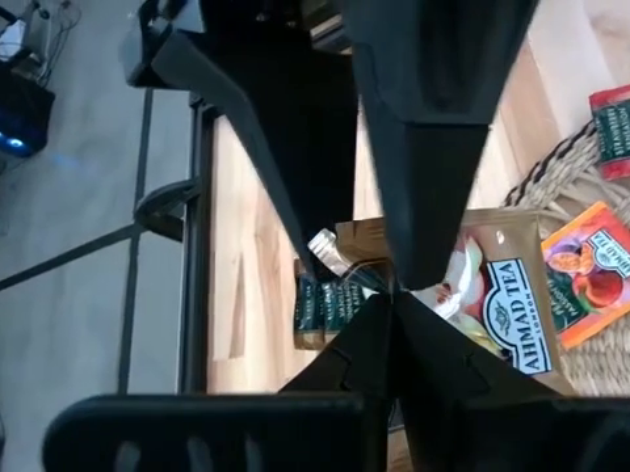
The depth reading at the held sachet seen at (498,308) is 0.105 metres.
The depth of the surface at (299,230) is 0.111 metres.
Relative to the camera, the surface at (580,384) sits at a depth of 0.241 metres.
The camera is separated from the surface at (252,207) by 0.457 metres.
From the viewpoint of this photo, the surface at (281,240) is 0.421 metres away.
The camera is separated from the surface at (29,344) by 2.370 metres.
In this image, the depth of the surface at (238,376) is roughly 0.403 metres.
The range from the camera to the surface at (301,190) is 0.114 metres.
